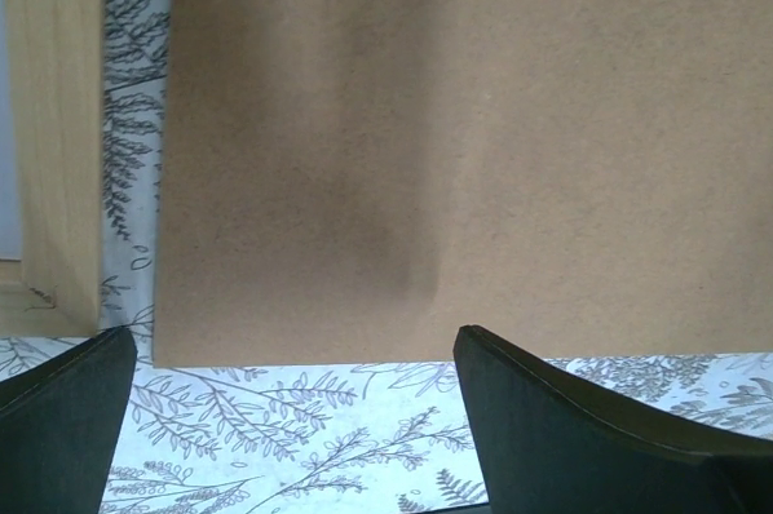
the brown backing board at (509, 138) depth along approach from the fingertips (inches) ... 1.3
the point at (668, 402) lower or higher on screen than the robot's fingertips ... lower
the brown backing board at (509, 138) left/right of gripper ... right
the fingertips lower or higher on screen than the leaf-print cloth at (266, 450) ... higher
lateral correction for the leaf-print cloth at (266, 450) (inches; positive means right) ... -0.4
